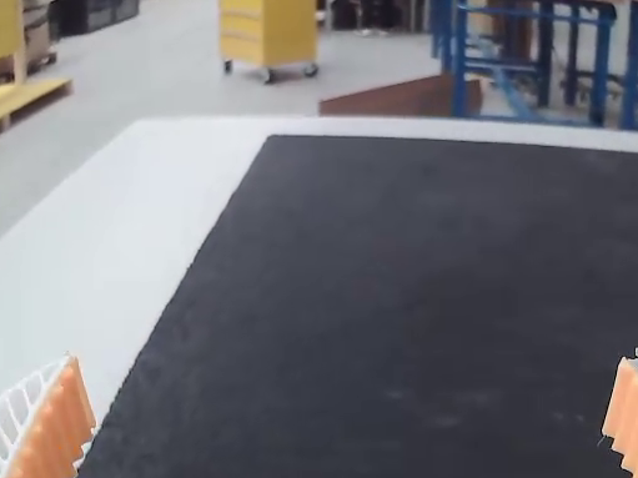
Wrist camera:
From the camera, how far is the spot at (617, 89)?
Looks like 420.2 cm.
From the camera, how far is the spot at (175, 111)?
Looks like 428.2 cm.
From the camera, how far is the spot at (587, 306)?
Looks like 52.7 cm.
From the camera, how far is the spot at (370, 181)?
Looks like 79.5 cm.
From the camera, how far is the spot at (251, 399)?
Looks like 43.3 cm.
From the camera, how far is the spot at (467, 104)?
Looks like 324.3 cm.
